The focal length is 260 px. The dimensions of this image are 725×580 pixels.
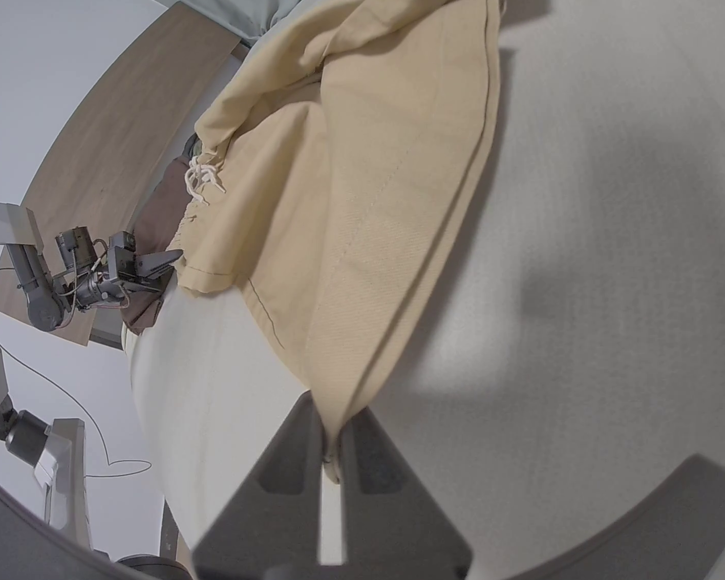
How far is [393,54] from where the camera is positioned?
0.374 ft

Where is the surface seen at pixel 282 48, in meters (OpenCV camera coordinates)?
(-0.052, -0.168, 0.134)

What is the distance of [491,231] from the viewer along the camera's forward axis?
8.5cm

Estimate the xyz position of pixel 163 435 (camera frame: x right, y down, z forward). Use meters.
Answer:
(-0.201, 0.162, 0.217)

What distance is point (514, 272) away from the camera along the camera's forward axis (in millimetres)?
77

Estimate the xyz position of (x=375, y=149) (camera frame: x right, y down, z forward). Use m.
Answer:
(0.007, -0.062, 0.109)

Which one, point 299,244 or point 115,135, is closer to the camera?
point 299,244

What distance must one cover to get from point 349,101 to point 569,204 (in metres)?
0.115

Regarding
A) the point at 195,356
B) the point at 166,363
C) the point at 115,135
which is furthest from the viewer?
the point at 115,135

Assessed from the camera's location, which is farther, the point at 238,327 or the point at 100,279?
the point at 100,279

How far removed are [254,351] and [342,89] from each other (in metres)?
0.165

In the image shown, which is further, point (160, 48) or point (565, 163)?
point (160, 48)

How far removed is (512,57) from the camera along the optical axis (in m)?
0.087

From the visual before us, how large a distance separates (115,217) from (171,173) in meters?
0.458

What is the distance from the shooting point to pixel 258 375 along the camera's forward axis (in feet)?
0.476

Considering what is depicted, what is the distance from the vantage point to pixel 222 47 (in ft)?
2.639

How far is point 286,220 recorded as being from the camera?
0.530 ft

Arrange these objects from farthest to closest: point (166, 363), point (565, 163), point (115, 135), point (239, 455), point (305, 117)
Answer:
point (115, 135), point (166, 363), point (305, 117), point (239, 455), point (565, 163)

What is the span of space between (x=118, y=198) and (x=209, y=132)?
78.9 centimetres

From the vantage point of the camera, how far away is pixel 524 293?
0.074 m

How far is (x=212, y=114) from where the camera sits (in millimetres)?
199

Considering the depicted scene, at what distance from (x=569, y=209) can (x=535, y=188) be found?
0.045 feet

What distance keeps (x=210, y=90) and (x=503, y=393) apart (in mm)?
1348
